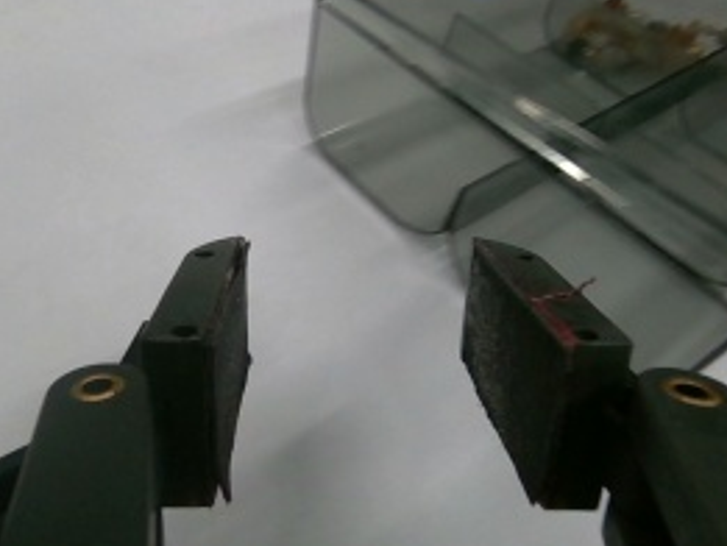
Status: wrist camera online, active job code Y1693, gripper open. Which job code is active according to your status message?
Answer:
Y1693
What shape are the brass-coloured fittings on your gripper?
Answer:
They are round rings with a hole in the middle.
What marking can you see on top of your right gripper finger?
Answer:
A reddish smear or strand
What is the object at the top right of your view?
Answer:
A clear plastic container with compartments
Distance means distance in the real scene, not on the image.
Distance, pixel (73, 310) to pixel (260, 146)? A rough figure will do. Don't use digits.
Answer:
eight centimetres
